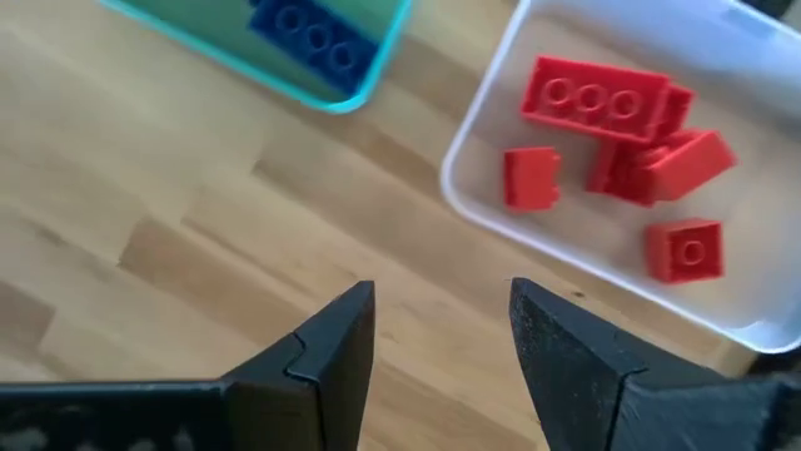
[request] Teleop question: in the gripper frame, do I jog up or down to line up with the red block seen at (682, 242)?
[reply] down
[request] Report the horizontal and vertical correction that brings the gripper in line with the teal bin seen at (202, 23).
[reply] left 5.1 inches and up 3.3 inches
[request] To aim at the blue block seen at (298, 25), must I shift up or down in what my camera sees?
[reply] up
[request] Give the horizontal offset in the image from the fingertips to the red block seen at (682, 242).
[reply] right 5.7 inches
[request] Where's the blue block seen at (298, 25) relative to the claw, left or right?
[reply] left
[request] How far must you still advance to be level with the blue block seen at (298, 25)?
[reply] approx. 5.4 inches
